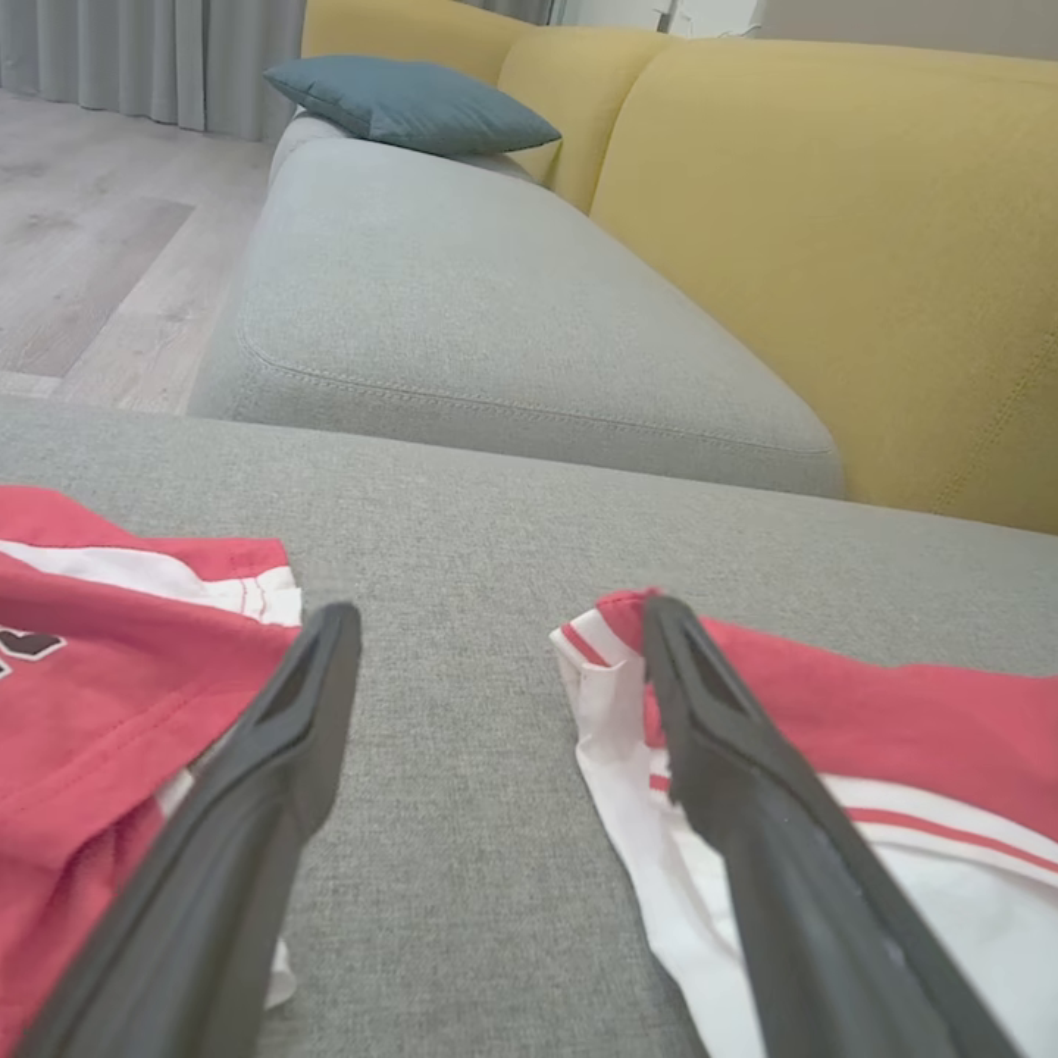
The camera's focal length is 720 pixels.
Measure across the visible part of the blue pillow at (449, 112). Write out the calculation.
Real size ≈ 64.5 cm
Endpoints: (266, 73), (558, 135)
Apparent size = √((558 - 266)² + (135 - 73)²) = 299 px
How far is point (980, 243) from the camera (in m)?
0.58
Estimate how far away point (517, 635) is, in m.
0.24
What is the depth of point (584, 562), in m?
0.29
